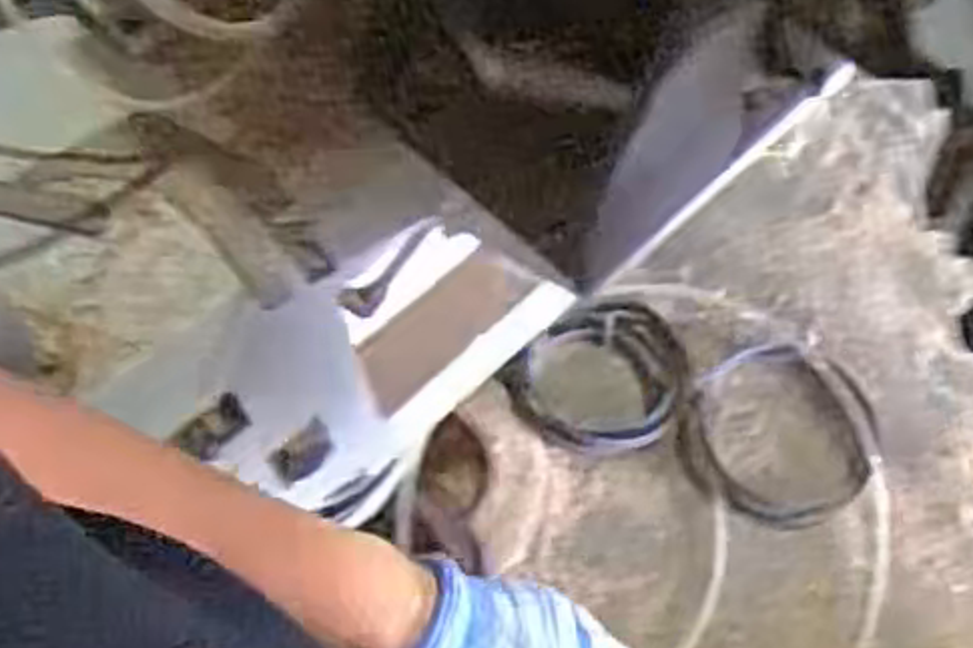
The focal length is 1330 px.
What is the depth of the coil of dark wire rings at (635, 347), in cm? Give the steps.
Edges: (497, 377), (690, 375)
Physical size ≈ 23.5 cm
Apparent size = √((690 - 497)² + (377 - 375)²) = 193 px
Distance = focal length · physical size / apparent size = 1330 · 23.5 / 193 = 161.9 cm
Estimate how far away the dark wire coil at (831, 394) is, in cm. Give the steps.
Edges: (683, 428), (877, 428)
Physical size ≈ 23.1 cm
Apparent size = 877 - 683 = 194 px
Distance = focal length · physical size / apparent size = 1330 · 23.1 / 194 = 158.4 cm
